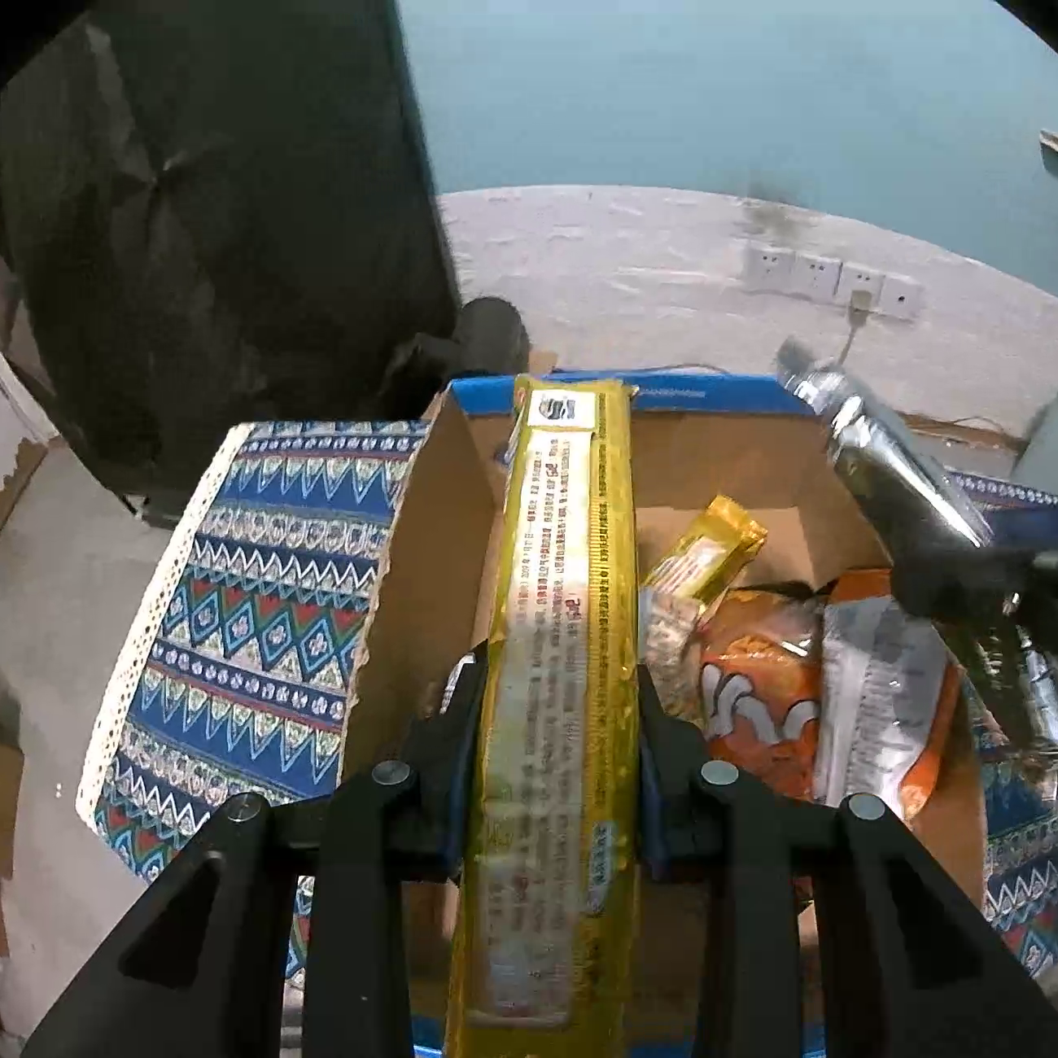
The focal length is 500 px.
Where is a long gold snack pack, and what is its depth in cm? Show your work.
Location: (562, 619)
Endpoints: (473, 714), (638, 728)
Apparent size = √((638 - 473)² + (728 - 714)²) = 166 px
Actual size ≈ 3.1 cm
Distance = focal length × actual size / apparent size = 500 × 3.1 / 166 = 9.3 cm
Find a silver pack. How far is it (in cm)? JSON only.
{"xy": [904, 489], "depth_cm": 10.1}
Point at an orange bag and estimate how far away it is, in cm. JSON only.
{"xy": [766, 701], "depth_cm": 19.3}
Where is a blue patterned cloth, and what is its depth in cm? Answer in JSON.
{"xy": [253, 603], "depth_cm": 32.6}
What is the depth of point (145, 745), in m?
0.256
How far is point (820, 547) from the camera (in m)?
0.283
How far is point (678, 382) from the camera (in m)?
0.250
